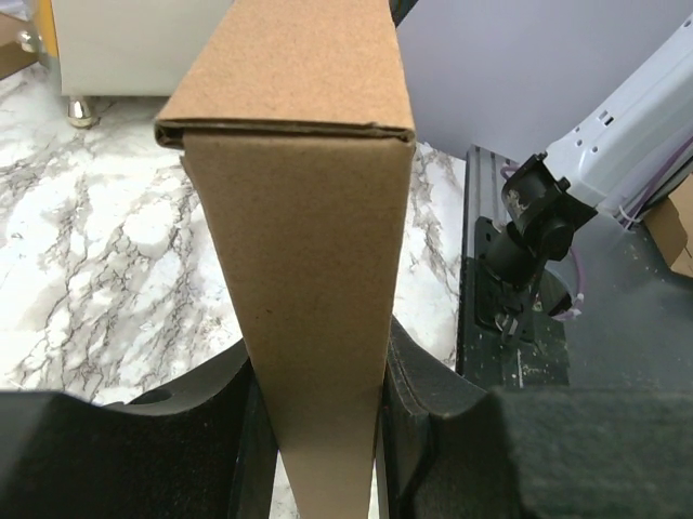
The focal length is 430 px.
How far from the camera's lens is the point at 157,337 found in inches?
13.58

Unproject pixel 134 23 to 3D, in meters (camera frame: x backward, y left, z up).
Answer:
(-0.406, 0.209, 0.234)

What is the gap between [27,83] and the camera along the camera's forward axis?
508 mm

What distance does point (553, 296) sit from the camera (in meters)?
0.54

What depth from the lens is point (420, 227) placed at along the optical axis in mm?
555

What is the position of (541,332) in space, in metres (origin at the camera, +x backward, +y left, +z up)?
(-0.486, -0.220, -0.077)

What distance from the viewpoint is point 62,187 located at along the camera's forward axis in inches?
16.46

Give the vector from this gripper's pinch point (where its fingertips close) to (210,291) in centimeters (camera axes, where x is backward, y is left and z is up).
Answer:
(-24.2, 12.2, -0.6)

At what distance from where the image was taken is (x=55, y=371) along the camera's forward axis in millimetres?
304

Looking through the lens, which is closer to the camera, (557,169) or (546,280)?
(557,169)

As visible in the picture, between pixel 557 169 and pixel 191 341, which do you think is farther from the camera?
pixel 557 169

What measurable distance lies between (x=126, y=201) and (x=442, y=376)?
1.423 ft

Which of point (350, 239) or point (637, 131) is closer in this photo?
point (350, 239)

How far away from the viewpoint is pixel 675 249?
2.153 ft

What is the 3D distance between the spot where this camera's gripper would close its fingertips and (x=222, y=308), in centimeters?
25.7

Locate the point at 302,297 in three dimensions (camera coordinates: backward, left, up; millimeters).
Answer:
(-70, 8, -5)

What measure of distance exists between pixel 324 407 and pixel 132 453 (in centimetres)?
5.8

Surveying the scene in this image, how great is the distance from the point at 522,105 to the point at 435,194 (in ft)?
0.75

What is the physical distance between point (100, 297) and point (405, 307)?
0.29 meters

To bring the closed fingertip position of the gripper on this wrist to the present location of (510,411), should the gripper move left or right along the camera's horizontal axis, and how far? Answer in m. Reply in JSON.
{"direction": "right", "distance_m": 0.021}

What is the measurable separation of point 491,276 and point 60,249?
17.75 inches

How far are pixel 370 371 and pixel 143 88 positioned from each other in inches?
20.37

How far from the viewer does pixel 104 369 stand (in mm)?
315

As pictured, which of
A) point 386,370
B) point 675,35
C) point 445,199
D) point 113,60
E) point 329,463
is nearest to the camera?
point 386,370

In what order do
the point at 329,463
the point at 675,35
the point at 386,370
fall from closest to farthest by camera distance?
1. the point at 386,370
2. the point at 329,463
3. the point at 675,35

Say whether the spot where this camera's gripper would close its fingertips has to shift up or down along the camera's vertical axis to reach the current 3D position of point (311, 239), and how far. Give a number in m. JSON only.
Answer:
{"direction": "up", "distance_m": 0.022}

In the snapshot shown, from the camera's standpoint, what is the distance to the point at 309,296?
0.230 feet
